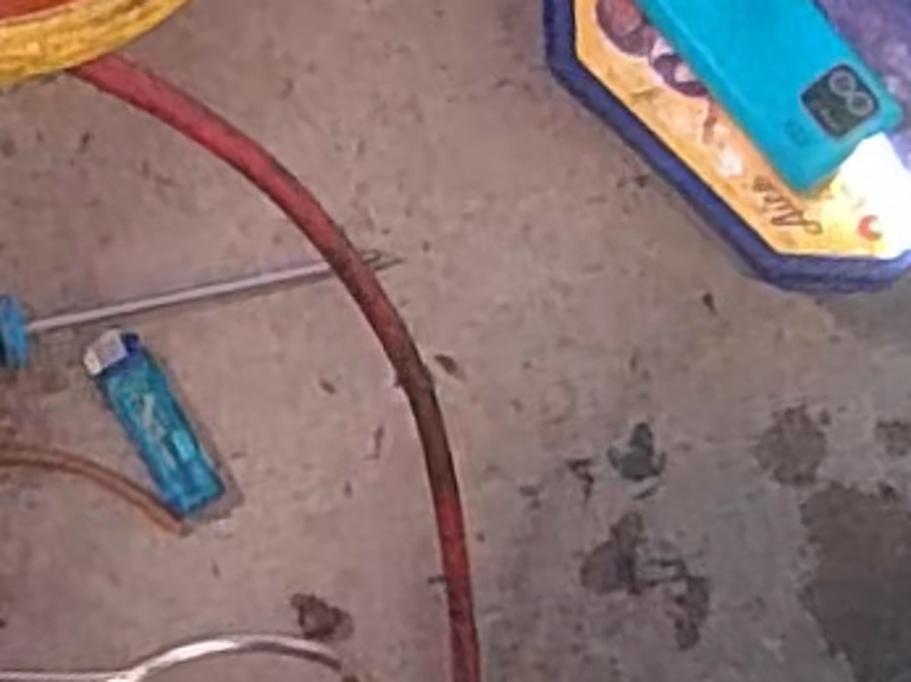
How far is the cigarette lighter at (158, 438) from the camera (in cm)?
60.5
